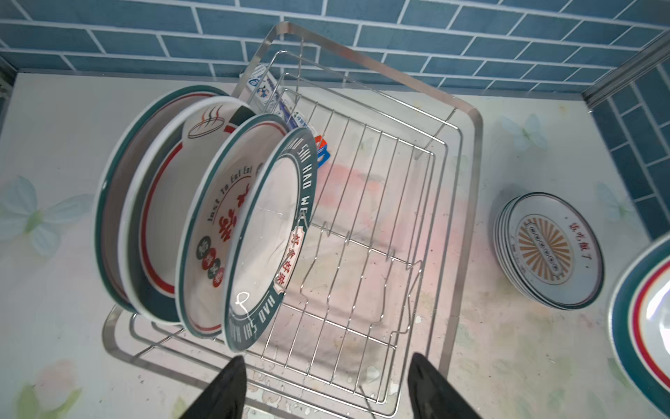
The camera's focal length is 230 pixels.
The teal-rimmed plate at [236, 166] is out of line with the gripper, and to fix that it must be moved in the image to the right.
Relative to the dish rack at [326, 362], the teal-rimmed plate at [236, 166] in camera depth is closer.
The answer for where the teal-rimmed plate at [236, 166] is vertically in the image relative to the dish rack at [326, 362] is up.
